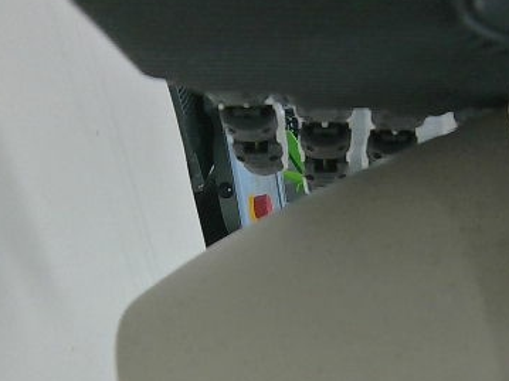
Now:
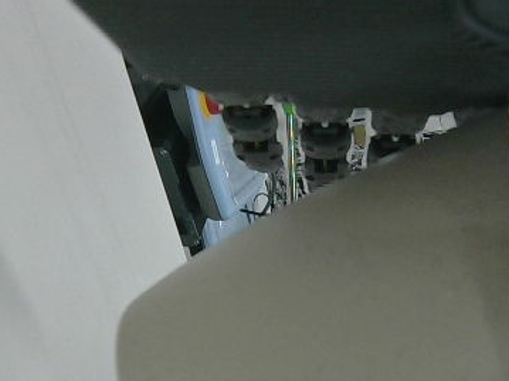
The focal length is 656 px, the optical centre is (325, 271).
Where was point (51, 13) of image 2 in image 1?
[140, 158]
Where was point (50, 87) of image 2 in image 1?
[137, 224]
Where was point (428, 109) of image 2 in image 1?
on the gripper
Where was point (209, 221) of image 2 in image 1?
hidden
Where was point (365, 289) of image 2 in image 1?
moved
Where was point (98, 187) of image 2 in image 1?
hidden
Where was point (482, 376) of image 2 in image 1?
moved
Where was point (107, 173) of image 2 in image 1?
hidden
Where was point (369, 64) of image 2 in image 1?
on the gripper
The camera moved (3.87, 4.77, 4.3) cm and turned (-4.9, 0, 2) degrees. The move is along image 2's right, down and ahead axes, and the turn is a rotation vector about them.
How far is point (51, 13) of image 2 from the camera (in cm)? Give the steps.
Match in image 1: (140, 158)
Lens distortion: small
With the camera's turn undone = (140, 158) rotated by (4.9, 0, -2) degrees = (132, 106)
Shift in y = 106 - 13 = 93 px
Pixels from centre = 106 - 271 = -165 px
Depth = (focal length * move down - pixels from centre * move ahead) / shift = (656 * 4.77 - (-165) * 4.3) / 93 = (3129.12 - (-709.5)) / 93 = 3838.62 / 93 = 41.3 cm
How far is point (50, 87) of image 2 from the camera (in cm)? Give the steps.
Match in image 1: (137, 224)
Lens distortion: small
With the camera's turn undone = (137, 224) rotated by (4.9, 0, -2) degrees = (133, 174)
Shift in y = 174 - 87 = 87 px
Pixels from centre = 174 - 271 = -97 px
Depth = (focal length * move down - pixels from centre * move ahead) / shift = (656 * 4.77 - (-97) * 4.3) / 87 = (3129.12 - (-417.1)) / 87 = 3546.22 / 87 = 40.8 cm
